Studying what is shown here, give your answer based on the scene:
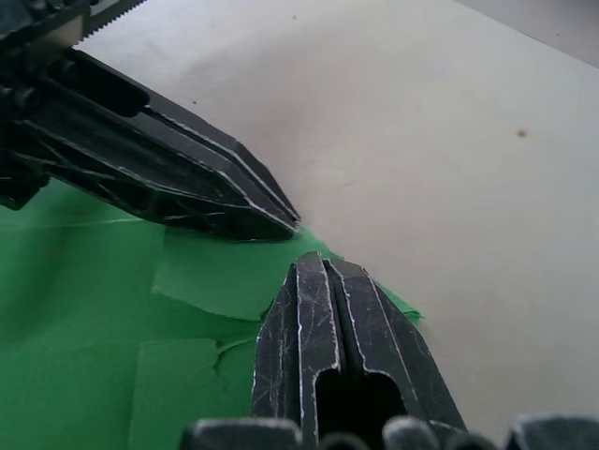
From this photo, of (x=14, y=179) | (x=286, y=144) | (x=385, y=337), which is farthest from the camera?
(x=286, y=144)

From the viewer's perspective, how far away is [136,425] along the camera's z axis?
8.5 cm

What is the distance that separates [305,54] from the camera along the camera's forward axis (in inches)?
6.59

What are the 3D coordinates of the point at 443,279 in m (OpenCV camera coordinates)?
(0.042, 0.017, 0.108)

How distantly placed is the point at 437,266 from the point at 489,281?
0.015 meters

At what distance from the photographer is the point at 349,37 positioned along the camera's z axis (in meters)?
0.175

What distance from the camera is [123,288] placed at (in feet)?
0.344

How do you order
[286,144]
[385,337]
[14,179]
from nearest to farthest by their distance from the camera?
[385,337] → [14,179] → [286,144]

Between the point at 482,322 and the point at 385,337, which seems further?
the point at 482,322

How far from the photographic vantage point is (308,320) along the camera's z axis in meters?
0.066

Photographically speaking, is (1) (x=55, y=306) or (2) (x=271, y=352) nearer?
(2) (x=271, y=352)

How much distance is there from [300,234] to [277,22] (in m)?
0.124

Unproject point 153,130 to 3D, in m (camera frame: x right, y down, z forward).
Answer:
(-0.037, -0.023, 0.093)

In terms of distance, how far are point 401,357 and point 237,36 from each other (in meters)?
0.166

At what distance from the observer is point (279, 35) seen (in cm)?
17.5

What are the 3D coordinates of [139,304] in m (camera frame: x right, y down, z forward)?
(-0.045, 0.023, 0.101)

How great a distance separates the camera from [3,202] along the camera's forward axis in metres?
0.099

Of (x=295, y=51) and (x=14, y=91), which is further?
(x=295, y=51)

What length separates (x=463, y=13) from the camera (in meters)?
0.186

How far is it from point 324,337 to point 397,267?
5.5cm

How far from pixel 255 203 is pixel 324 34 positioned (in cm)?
11.8

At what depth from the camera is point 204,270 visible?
0.340 ft

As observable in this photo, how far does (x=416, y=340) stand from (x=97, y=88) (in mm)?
102
